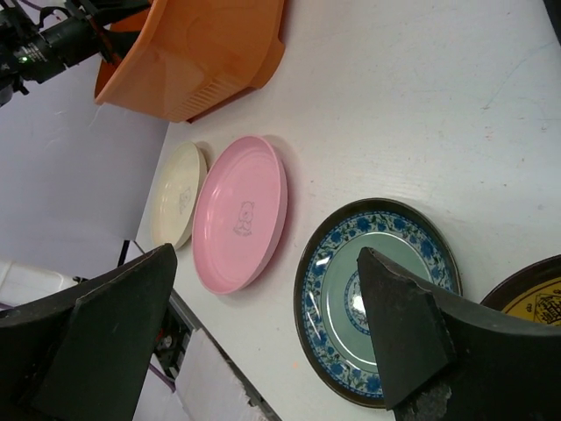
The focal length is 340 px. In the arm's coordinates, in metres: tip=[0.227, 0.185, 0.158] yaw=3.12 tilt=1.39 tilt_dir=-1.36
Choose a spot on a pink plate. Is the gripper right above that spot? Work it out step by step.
Pink plate: at (240, 212)
Spot straight below the gripper: (435, 292)
Offset right in the image ≈ -0.241 m
Offset up in the image ≈ 0.133 m
Image right, in the arm's axes = (cos(yaw), sin(yaw)) = (cos(3.12), sin(3.12)) = (-1.000, 0.022)
Image up, in the arm's axes = (-sin(yaw), cos(yaw)) = (-0.022, -1.000)
Move = offset right × image right + offset up × image up = -0.241 × (-1.000, 0.022) + 0.133 × (-0.022, -1.000) = (0.238, -0.138) m
Target = tip + move = (0.227, 0.185) + (0.238, -0.138) = (0.465, 0.047) m
Distance to move = √(0.238² + (-0.138)²) = 0.275 m
Lined up (within 0.02 m)? 0.275 ≥ 0.02, so no
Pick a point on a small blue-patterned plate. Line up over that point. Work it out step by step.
Small blue-patterned plate: at (330, 315)
Spot straight below the gripper: (435, 292)
Offset right in the image ≈ -0.095 m
Offset up in the image ≈ -0.008 m
Image right, in the arm's axes = (cos(yaw), sin(yaw)) = (cos(3.12), sin(3.12)) = (-1.000, 0.022)
Image up, in the arm's axes = (-sin(yaw), cos(yaw)) = (-0.022, -1.000)
Move = offset right × image right + offset up × image up = -0.095 × (-1.000, 0.022) + (-0.008) × (-0.022, -1.000) = (0.095, 0.006) m
Target = tip + move = (0.227, 0.185) + (0.095, 0.006) = (0.322, 0.191) m
Distance to move = √(0.095² + 0.006²) = 0.095 m
Lined up to begin with (within 0.02 m)? 0.095 ≥ 0.02, so no
